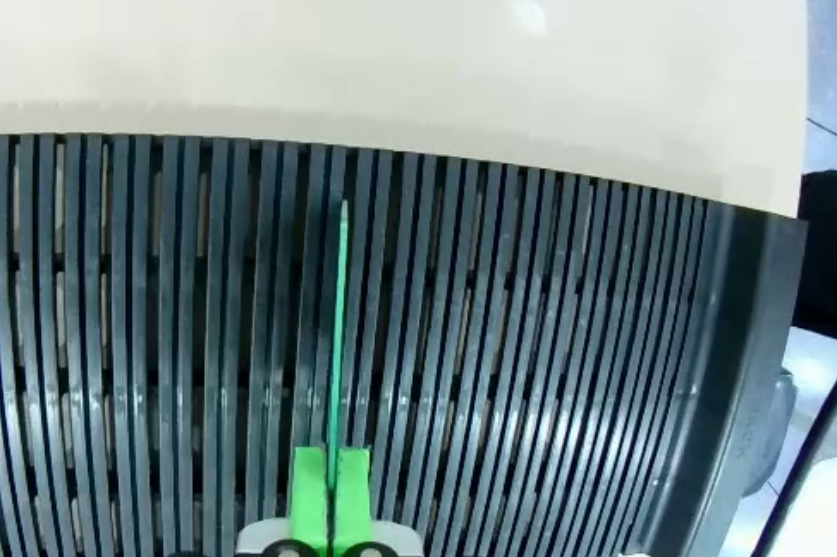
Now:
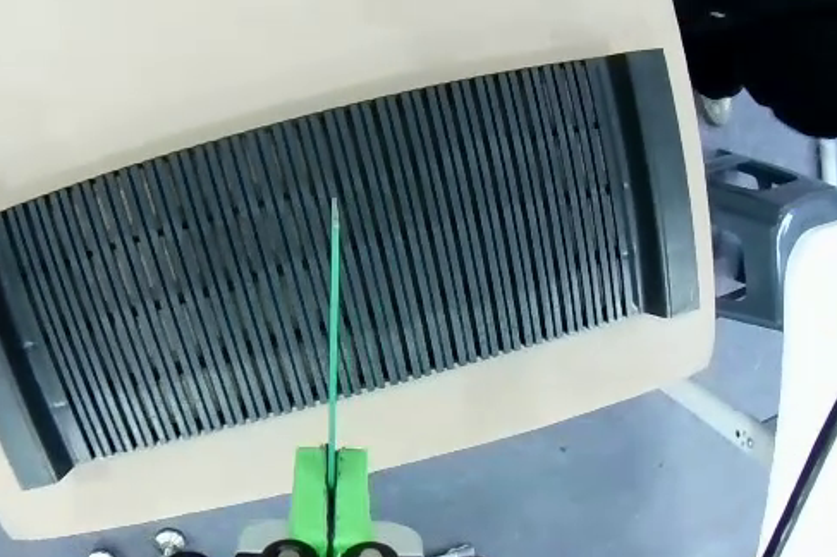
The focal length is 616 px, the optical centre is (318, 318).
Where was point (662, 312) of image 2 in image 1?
out of view
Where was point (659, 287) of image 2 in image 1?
[682, 529]
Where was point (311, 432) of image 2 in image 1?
out of view
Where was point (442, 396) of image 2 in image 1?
out of view
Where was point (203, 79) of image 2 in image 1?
[133, 30]
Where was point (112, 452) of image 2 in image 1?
out of view
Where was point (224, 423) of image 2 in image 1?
out of view
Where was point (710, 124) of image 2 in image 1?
hidden
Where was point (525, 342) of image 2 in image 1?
out of view
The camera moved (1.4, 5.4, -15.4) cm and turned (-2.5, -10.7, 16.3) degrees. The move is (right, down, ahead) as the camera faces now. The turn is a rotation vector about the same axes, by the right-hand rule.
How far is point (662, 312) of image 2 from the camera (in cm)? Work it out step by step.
Same point in image 1: out of view, so can't triangulate
Estimated depth ≈ 37.4 cm
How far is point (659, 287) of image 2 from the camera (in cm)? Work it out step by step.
Same point in image 1: (682, 529)
Lens distortion: too large to triangulate
Estimated depth ≈ 37.1 cm
